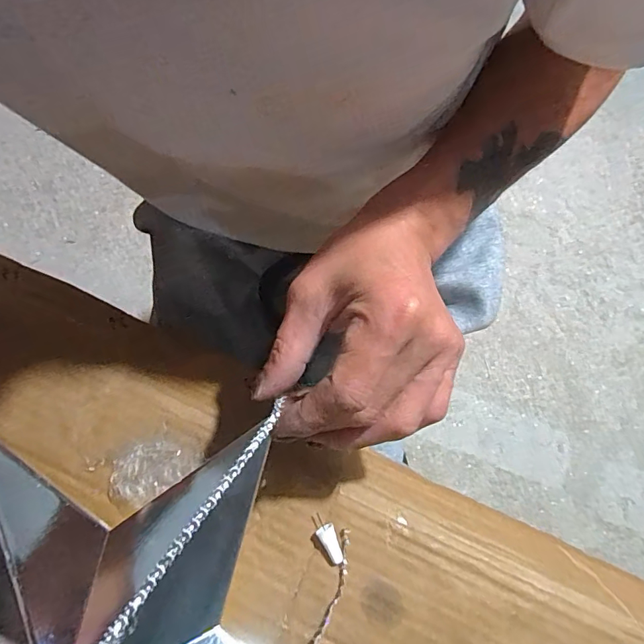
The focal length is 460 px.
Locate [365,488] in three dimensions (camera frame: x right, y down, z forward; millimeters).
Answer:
(29, 111, 312)

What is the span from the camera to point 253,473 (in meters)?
0.234

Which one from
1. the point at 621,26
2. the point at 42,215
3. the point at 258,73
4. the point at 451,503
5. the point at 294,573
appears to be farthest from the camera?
the point at 42,215

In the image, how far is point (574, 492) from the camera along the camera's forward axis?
1031 millimetres

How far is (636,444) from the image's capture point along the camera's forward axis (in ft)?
3.475

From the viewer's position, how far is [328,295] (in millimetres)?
240

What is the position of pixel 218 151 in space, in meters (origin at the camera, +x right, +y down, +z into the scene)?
(-0.063, -0.102, 0.269)

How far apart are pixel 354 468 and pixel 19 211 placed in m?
1.199

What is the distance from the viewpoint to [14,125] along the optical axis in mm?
1193

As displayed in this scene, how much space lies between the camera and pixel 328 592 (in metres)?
0.294

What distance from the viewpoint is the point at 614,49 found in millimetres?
243

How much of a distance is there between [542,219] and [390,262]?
3.665ft

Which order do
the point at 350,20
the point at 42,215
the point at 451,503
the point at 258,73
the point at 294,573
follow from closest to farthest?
the point at 350,20, the point at 258,73, the point at 294,573, the point at 451,503, the point at 42,215

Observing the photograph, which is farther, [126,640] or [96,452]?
[96,452]

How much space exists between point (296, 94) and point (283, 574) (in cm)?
27.9

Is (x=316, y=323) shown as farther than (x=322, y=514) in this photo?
No

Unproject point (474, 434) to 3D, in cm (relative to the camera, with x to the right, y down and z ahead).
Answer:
(34.3, 25.2, 104.5)

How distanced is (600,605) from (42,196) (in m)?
1.338

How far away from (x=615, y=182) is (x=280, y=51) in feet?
4.382

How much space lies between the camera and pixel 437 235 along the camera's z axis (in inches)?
11.09

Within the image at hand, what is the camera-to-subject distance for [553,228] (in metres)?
1.178

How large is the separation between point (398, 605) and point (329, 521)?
0.063 metres

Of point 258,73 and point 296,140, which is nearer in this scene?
point 258,73
